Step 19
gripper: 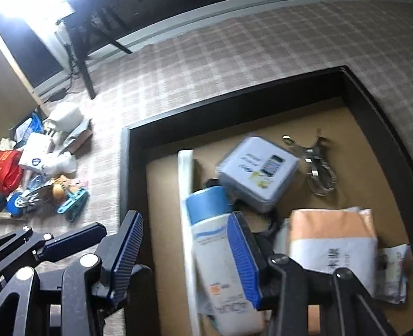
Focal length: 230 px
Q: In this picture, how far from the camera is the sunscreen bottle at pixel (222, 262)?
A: 18.0 centimetres.
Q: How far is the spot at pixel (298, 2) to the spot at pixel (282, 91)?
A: My estimate is 38.3 centimetres.
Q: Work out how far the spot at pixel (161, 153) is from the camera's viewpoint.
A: About 30.3 centimetres.
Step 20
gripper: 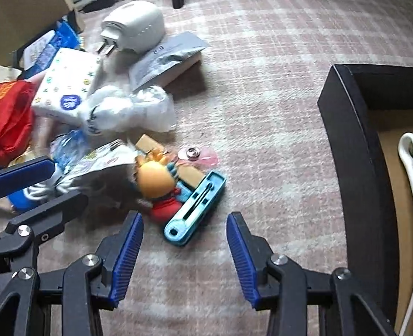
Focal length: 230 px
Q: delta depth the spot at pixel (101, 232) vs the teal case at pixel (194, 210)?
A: 2.4 centimetres behind.
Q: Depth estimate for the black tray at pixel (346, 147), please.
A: 13.1 centimetres, roughly.
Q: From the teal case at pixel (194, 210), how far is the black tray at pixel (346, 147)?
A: The distance is about 10.8 centimetres.
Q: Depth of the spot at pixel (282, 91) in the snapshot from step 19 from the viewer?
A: I'd estimate 26.3 centimetres.
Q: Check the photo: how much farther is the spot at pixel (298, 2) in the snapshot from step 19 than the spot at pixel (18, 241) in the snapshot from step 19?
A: By about 29.8 centimetres.
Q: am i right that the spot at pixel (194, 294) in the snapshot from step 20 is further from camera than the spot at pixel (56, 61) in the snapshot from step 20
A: No
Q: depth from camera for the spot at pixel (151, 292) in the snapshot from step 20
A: That's 14.2 centimetres.
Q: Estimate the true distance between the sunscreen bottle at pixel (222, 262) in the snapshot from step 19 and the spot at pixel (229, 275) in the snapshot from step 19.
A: Roughly 1.3 centimetres in a straight line.
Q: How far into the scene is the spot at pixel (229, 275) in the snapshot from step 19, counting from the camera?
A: Estimated at 17.5 centimetres.
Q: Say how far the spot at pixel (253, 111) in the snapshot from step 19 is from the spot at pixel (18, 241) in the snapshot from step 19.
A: They're about 29.0 centimetres apart.
